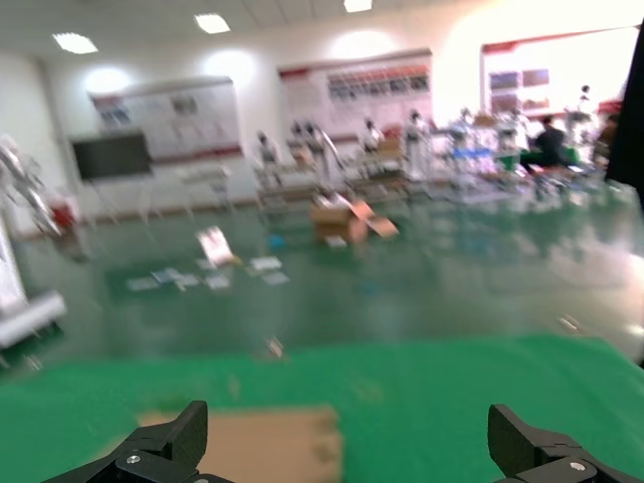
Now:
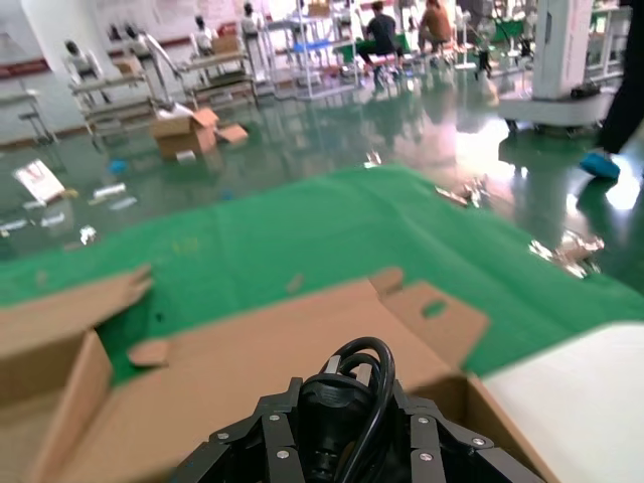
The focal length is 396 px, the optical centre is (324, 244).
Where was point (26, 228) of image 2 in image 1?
[198, 288]
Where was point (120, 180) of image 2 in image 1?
[273, 253]
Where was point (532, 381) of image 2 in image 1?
out of view
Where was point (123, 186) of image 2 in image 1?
[278, 263]
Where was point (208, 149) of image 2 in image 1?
[358, 239]
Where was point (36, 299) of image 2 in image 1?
[230, 413]
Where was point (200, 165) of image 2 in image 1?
[347, 252]
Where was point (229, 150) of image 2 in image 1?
[377, 242]
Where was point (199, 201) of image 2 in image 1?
[343, 290]
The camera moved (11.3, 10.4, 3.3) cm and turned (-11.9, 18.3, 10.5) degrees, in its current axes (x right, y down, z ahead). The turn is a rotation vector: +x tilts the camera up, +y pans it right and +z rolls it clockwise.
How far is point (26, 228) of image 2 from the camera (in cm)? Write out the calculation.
Same point in image 1: (198, 288)
Lens distortion: small
Without the rotation = (198, 288) rotated by (11.9, -18.3, -10.5) degrees = (44, 245)
Disparity in x = 44 − 26 = 18 px
Pixels from centre = 44 − 324 = -280 px
Depth = (focal length × move right − pixels from centre × move ahead) / disparity = (396 × 11.3 − (-280) × 3.3) / 18 = (4474.8 − (-924)) / 18 = 5398.8 / 18 = 299.9 cm
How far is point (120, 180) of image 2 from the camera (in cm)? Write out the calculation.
Same point in image 1: (273, 253)
Lens distortion: small
Without the rotation = (273, 253) rotated by (11.9, -18.3, -10.5) degrees = (127, 189)
Disparity in y = 189 − 180 = 9 px, too small to triangulate
Depth by eye ≈ 375.1 cm
